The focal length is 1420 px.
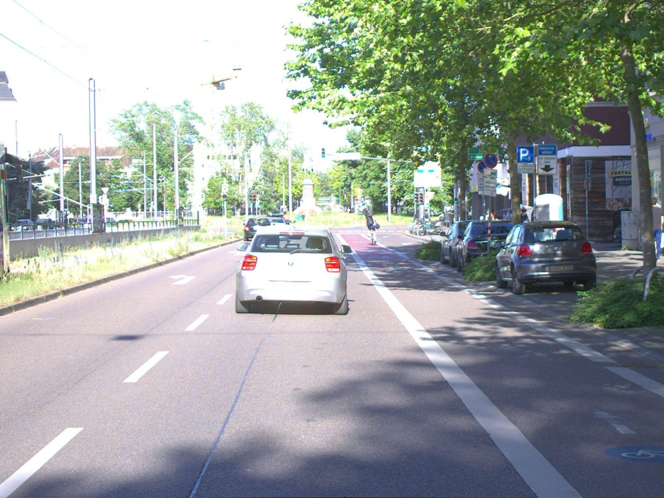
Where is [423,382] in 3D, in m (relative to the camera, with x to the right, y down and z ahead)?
(0.90, 1.32, 14.08)

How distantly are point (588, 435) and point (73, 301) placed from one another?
54.9 ft

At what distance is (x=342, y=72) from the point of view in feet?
120

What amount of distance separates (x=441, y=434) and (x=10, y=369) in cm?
593

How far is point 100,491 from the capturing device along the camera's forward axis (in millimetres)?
8280

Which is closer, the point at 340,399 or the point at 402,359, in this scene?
the point at 340,399

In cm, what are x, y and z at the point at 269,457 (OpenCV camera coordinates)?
(-42, 139, 951)

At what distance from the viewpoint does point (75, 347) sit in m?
17.5

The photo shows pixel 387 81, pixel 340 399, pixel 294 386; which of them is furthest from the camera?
pixel 387 81

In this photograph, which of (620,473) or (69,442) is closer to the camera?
(620,473)

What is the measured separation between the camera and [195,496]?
320 inches

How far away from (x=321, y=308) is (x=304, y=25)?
1601 cm

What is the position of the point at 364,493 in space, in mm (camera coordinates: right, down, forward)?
(188, 1414, 8282)

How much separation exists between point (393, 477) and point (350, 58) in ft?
97.9

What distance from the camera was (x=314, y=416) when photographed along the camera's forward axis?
11.7 meters

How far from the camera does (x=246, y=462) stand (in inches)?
367

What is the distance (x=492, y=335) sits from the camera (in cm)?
1978

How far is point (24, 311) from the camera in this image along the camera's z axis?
22.1 m

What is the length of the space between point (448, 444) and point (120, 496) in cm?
285

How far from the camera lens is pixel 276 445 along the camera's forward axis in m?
9.91

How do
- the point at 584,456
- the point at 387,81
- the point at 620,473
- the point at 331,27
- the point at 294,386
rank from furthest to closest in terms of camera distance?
the point at 331,27, the point at 387,81, the point at 294,386, the point at 584,456, the point at 620,473

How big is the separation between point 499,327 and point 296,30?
47.3 feet

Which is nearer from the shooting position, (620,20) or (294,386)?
(294,386)
